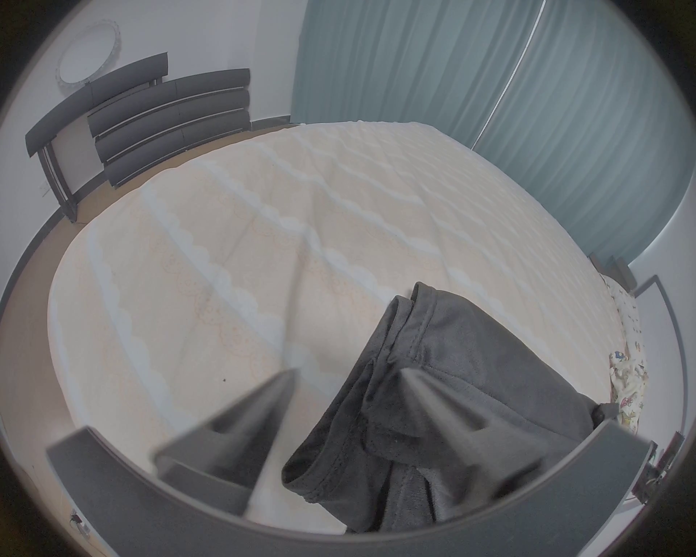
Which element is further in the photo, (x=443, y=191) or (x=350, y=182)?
(x=443, y=191)

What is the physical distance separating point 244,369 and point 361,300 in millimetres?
90

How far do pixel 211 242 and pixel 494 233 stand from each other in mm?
380

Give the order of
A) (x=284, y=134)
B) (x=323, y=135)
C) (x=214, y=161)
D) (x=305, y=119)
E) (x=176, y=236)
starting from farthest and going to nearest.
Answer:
(x=305, y=119) > (x=323, y=135) > (x=284, y=134) > (x=214, y=161) > (x=176, y=236)

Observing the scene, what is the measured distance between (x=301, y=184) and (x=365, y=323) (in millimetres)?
174

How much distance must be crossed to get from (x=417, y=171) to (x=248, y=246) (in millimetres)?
330

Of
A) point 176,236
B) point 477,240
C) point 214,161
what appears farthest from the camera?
point 477,240

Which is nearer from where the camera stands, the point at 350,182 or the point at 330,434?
the point at 330,434

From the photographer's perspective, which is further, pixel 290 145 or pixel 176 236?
pixel 290 145

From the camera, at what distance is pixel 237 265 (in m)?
0.129

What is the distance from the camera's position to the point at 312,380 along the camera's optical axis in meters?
0.100

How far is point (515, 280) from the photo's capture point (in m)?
0.205

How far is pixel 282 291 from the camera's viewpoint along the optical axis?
127 millimetres

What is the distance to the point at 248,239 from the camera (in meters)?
0.145

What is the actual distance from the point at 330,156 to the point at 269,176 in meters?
0.116

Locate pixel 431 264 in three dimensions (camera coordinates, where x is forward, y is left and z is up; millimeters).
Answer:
(177, -84, 13)

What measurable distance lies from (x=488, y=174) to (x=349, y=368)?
2.623 ft

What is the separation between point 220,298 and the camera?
11.2cm

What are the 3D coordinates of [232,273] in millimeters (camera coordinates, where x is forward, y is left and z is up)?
(125, 84, 4)

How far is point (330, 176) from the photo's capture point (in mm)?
231

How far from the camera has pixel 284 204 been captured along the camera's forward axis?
0.585 feet

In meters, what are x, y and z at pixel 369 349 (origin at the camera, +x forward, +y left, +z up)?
(0.117, -0.015, -0.046)

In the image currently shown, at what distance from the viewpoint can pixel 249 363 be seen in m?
0.096
